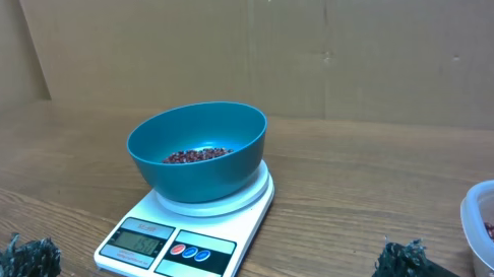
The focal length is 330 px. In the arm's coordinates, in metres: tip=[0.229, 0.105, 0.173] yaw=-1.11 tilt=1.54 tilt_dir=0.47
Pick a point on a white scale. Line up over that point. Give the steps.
White scale: at (176, 246)
Going straight down, the gripper lands: below the picture
Gap right in the picture ≈ -0.068 m
Gap up in the picture ≈ 0.187 m
Picture right, in the arm's axes = (cos(yaw), sin(yaw)) = (cos(-1.11), sin(-1.11)) = (0.445, -0.896)
Picture up, in the arm's axes = (-sin(yaw), cos(yaw)) = (0.896, 0.445)
Move = gap right * picture right + gap up * picture up = -0.068 * (0.445, -0.896) + 0.187 * (0.896, 0.445) = (0.137, 0.144) m
Goal = tip + move = (0.229, 0.105) + (0.137, 0.144) = (0.366, 0.249) m
Distance to move = sqrt(0.137^2 + 0.144^2) = 0.199 m
Already lined up (within 0.02 m)? 0.199 >= 0.02, so no
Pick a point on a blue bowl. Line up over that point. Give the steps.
Blue bowl: at (226, 125)
Going straight down, the gripper lands: below the picture
Gap right in the picture ≈ -0.010 m
Gap up in the picture ≈ 0.354 m
Picture right, in the arm's axes = (cos(yaw), sin(yaw)) = (cos(-1.11), sin(-1.11)) = (0.445, -0.896)
Picture up, in the arm's axes = (-sin(yaw), cos(yaw)) = (0.896, 0.445)
Move = gap right * picture right + gap up * picture up = -0.010 * (0.445, -0.896) + 0.354 * (0.896, 0.445) = (0.313, 0.166) m
Goal = tip + move = (0.229, 0.105) + (0.313, 0.166) = (0.542, 0.271) m
Distance to move = sqrt(0.313^2 + 0.166^2) = 0.354 m
Already lined up (within 0.02 m)? 0.354 >= 0.02, so no
